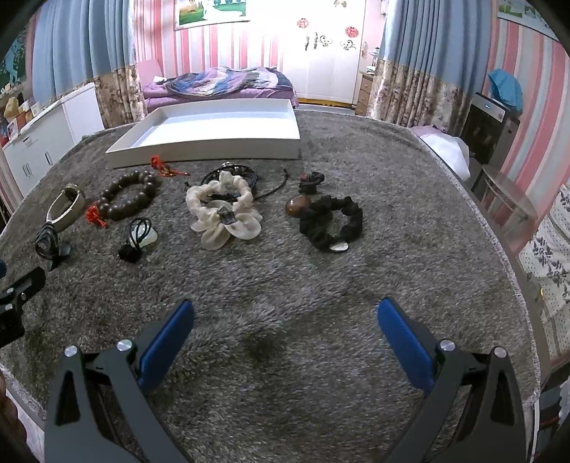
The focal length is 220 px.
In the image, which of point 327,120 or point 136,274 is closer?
point 136,274

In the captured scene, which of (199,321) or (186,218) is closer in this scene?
(199,321)

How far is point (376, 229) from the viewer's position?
23.3 cm

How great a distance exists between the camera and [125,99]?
1090 mm

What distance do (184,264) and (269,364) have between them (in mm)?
115

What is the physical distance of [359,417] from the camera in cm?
10.7

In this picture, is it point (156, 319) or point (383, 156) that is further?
point (383, 156)

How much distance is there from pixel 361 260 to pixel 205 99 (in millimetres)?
2297

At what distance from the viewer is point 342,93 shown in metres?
3.139

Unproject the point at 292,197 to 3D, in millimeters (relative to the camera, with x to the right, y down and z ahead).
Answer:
(9, -40, 261)

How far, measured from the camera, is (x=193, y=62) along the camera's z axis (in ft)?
9.536

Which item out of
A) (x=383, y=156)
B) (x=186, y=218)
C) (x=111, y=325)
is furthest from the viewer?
(x=383, y=156)

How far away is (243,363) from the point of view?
134mm

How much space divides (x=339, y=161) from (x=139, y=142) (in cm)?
39.5

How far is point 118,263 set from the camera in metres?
0.178

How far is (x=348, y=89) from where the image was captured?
10.122 feet

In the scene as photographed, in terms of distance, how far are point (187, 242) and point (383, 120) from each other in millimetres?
1779

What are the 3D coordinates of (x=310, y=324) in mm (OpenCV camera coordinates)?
(19, 71, 158)

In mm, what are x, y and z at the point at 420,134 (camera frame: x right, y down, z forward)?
(941, -676, 1236)

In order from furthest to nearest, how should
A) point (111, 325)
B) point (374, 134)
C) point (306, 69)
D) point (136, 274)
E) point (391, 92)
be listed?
point (306, 69)
point (391, 92)
point (374, 134)
point (136, 274)
point (111, 325)

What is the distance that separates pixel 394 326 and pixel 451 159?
1.449 m

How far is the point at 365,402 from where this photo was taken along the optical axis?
0.377ft

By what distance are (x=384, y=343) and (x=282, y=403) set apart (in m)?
0.090
